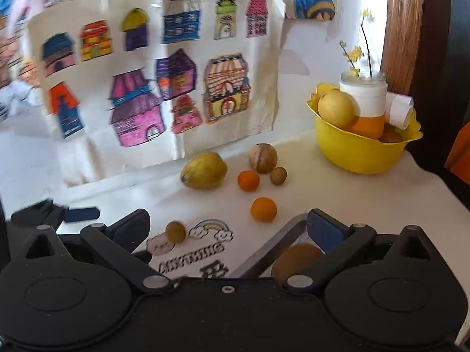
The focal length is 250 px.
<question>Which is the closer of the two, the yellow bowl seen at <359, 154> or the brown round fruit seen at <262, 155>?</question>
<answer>The yellow bowl</answer>
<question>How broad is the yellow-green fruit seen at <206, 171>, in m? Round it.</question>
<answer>About 0.07 meters</answer>
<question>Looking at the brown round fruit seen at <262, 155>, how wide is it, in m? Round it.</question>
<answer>About 0.05 meters</answer>
